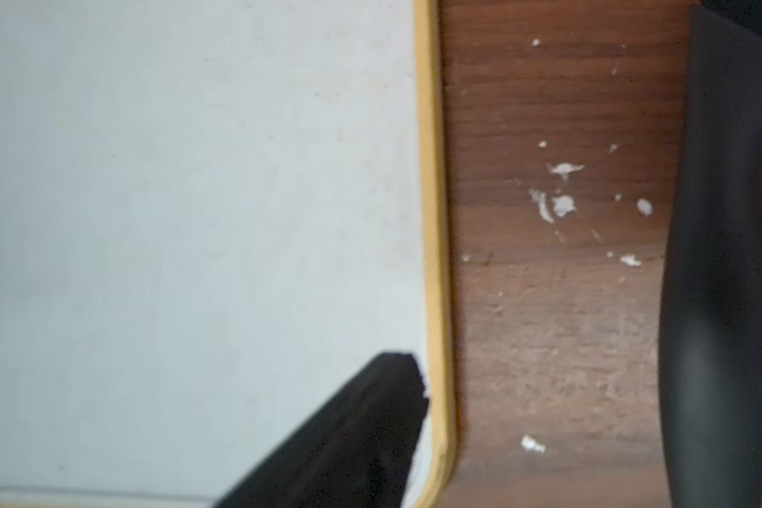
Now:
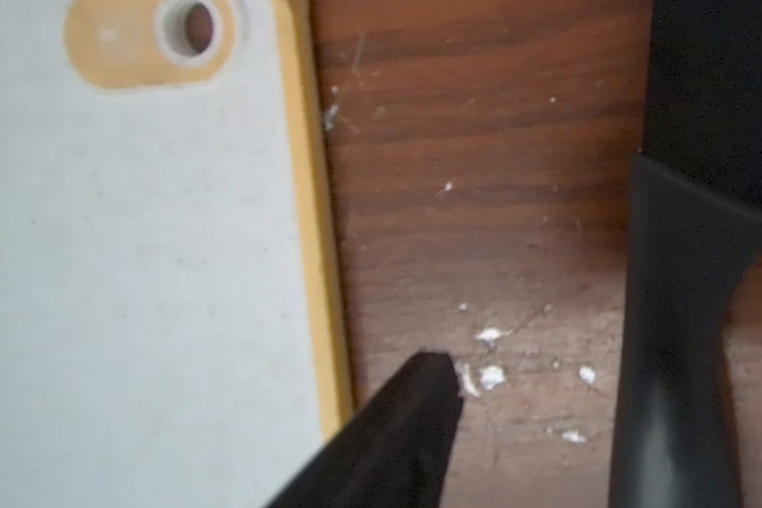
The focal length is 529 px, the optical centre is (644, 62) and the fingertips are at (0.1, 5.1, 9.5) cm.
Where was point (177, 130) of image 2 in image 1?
out of view
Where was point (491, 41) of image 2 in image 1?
out of view
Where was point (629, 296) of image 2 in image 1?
[685, 129]
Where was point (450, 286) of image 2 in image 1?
[533, 126]
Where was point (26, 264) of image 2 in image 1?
[198, 93]
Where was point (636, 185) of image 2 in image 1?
[693, 34]
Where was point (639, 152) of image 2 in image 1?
[697, 12]
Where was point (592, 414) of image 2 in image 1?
[647, 241]
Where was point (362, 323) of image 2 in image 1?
[458, 156]
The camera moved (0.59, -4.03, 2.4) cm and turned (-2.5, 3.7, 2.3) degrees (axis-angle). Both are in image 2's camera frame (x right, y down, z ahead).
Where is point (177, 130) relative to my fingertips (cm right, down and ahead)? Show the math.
Match in image 1: out of view, so can't triangulate
Depth by eye ~ 13.1 cm
Right of the camera = (x - centre x) * depth / focal length = (177 - 644) * 13.1 / 529 = -11.6 cm
Down from the camera = (y - centre y) * depth / focal length = (130 - 62) * 13.1 / 529 = 1.7 cm
From the fingertips = (right, down, depth) - fingertips = (-11.6, 1.7, 13.1) - (0.1, 5.1, 9.5) = (-11.7, -3.4, 3.6) cm
Would the fingertips close on that exact spot? no
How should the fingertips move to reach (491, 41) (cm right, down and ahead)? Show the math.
Match in image 1: out of view, so can't triangulate
Depth by eye ~ 13.0 cm
Right of the camera = (x - centre x) * depth / focal length = (491 - 644) * 13.0 / 529 = -3.8 cm
Down from the camera = (y - centre y) * depth / focal length = (41 - 62) * 13.0 / 529 = -0.5 cm
From the fingertips = (right, down, depth) - fingertips = (-3.8, -0.5, 13.0) - (0.1, 5.1, 9.5) = (-3.9, -5.6, 3.5) cm
Would the fingertips close on that exact spot? no
